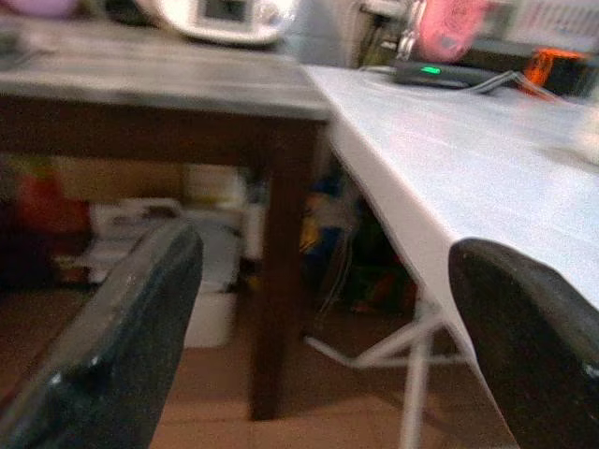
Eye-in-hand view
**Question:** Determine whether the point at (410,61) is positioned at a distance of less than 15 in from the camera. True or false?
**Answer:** False

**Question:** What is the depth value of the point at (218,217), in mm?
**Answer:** 1027 mm

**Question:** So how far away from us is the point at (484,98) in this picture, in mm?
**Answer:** 656 mm

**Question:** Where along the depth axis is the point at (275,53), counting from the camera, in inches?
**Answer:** 30.3 in

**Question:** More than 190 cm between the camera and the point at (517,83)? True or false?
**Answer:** False

